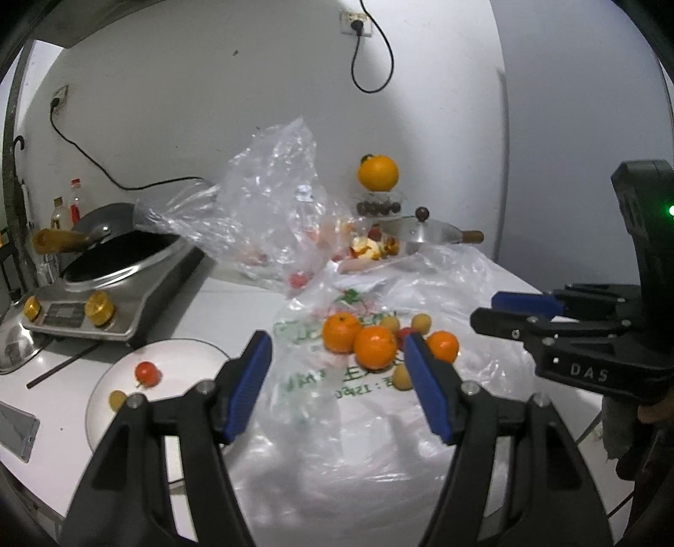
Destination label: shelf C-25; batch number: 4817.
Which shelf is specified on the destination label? Shelf C-25.
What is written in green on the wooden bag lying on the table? The bag is not wooden; it is made of translucent plastic, and its green printing is not clearly legible.
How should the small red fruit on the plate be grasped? Gently, with light pressure.
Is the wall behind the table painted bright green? No, the wall behind the table is a pale white or grey.
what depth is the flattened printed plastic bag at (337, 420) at 0.195 m
